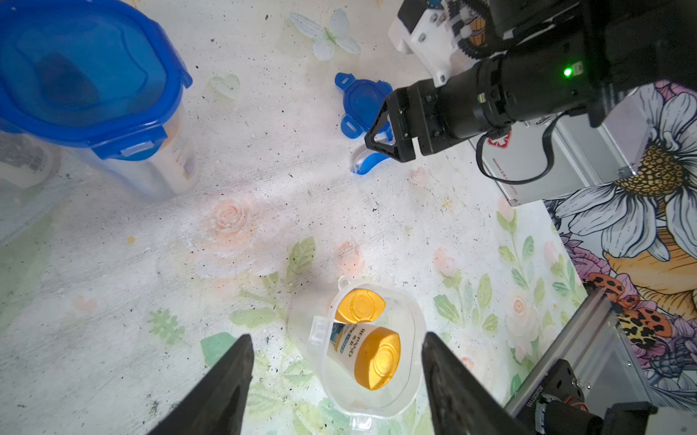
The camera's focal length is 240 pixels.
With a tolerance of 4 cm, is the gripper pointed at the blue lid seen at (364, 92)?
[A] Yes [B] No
[B] No

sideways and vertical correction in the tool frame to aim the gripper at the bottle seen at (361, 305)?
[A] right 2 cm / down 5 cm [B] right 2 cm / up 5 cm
[A] right 2 cm / down 5 cm

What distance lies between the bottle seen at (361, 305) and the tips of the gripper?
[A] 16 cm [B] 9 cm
[B] 9 cm

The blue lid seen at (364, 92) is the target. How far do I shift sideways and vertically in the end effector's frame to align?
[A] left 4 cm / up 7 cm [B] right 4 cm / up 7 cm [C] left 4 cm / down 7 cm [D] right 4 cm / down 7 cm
[B] right 4 cm / up 7 cm

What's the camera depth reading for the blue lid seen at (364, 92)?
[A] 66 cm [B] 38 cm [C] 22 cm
[B] 38 cm

